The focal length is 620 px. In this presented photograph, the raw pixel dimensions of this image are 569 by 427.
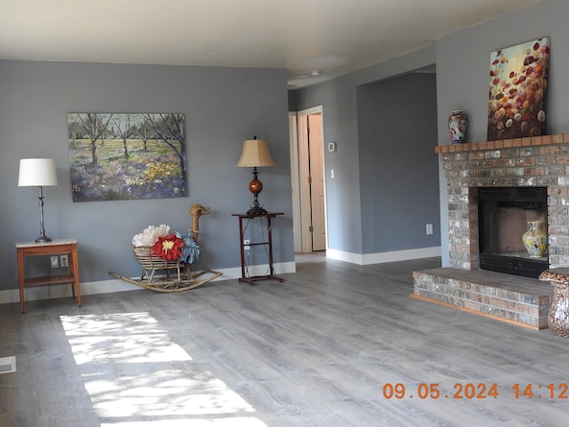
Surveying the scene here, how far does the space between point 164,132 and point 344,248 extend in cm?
281

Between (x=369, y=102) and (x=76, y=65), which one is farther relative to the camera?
(x=369, y=102)

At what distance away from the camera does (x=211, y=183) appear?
683 cm

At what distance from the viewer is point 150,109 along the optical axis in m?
6.51

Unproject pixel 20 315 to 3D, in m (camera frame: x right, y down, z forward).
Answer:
(-2.28, 0.88, 5.41)

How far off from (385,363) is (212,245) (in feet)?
11.7

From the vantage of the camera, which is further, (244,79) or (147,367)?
(244,79)

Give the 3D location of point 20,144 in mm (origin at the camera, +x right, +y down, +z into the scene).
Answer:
(-2540, -665, 6017)

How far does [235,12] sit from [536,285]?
3.00 metres

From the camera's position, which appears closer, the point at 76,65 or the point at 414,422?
the point at 414,422

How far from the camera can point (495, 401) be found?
2.94 metres

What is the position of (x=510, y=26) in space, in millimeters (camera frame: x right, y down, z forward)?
(1843, -1523, 5058)

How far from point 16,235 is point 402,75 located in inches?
169

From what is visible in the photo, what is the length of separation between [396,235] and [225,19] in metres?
3.95

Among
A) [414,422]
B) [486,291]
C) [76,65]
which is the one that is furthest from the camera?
[76,65]

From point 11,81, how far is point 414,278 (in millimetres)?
4206

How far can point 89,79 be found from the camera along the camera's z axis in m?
6.26

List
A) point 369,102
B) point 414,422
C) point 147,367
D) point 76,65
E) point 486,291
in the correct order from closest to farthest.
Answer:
point 414,422 → point 147,367 → point 486,291 → point 76,65 → point 369,102

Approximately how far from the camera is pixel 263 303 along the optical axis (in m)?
5.53

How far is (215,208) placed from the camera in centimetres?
686

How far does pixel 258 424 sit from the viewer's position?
110 inches

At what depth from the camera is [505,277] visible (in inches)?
195

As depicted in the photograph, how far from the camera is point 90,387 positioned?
3.42 metres
